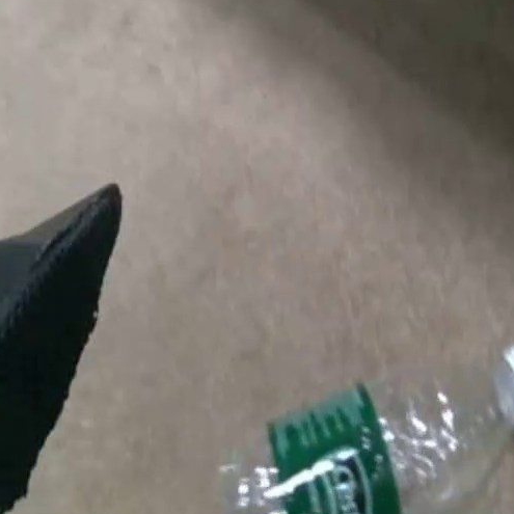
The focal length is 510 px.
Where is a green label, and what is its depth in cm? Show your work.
Position in the image: (328, 449)
Endpoints: (277, 484), (387, 454)
Size in pixels = sqrt((387 - 277)^2 + (484 - 454)^2) = 114 px
Actual size: about 5.4 cm
Distance from the camera = focal length * actual size / size in pixels = 510 * 5.4 / 114 = 24.2 cm
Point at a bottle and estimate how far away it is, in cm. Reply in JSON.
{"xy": [387, 454], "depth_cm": 24.1}
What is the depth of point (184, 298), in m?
0.367
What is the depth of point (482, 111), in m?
0.396
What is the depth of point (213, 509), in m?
0.300
